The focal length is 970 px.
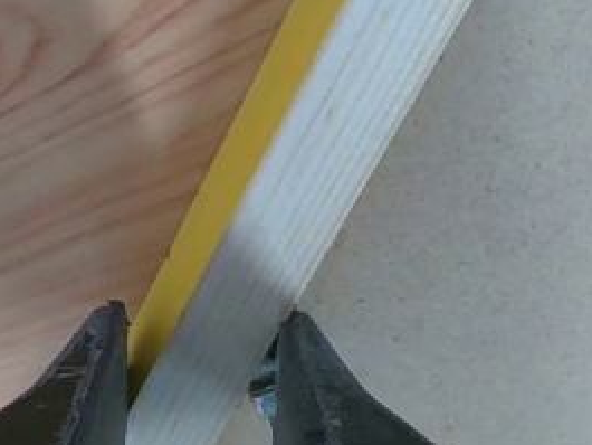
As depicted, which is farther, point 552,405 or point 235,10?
point 552,405

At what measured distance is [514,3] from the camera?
0.455 ft

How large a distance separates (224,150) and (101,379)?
45 mm

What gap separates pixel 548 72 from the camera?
0.145m

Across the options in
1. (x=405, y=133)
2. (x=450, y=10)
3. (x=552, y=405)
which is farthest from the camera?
(x=552, y=405)

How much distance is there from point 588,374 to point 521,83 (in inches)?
2.36

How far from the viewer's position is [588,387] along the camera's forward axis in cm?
17.9

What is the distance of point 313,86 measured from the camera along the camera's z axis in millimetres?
123

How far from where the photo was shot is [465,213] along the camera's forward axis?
15.6 centimetres

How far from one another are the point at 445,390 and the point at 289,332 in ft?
0.169

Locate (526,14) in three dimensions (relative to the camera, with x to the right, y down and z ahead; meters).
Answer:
(0.032, -0.029, 0.140)

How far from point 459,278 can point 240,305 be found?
0.043 metres

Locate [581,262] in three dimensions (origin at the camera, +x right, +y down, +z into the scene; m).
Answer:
(0.047, 0.007, 0.164)

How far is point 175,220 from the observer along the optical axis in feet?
0.496

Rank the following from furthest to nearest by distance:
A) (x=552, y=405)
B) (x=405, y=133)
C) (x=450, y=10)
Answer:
(x=552, y=405) → (x=405, y=133) → (x=450, y=10)

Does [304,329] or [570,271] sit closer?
[304,329]

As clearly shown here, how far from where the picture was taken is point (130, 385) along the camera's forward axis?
144 millimetres

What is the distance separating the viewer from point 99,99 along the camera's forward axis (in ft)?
0.457

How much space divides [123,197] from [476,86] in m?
0.056

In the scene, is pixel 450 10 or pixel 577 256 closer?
pixel 450 10

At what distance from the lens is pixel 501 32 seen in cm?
14.0

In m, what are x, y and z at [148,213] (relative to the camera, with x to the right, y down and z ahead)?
(-0.023, -0.001, 0.150)

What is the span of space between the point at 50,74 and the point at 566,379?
10.5 cm
